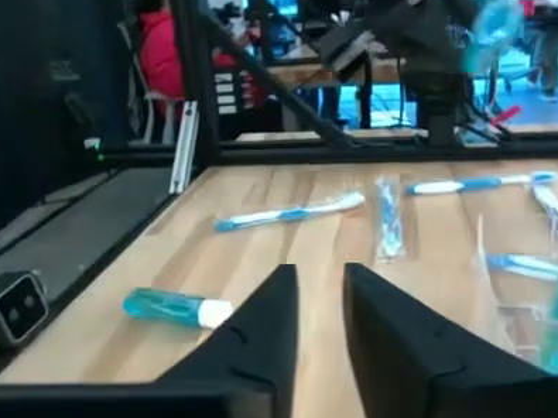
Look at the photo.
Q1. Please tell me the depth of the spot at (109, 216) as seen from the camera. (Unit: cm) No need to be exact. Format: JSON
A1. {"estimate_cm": 270}

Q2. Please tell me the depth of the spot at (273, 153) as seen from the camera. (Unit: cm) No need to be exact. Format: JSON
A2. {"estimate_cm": 73}

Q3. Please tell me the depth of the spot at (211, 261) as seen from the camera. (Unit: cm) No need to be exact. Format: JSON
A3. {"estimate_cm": 47}

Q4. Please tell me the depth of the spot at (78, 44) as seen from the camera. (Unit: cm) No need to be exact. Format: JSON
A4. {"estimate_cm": 319}

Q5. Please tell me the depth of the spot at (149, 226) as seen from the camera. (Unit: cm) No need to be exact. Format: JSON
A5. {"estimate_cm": 57}

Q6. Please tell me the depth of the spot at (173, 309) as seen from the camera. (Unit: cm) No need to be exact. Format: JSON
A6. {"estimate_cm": 37}

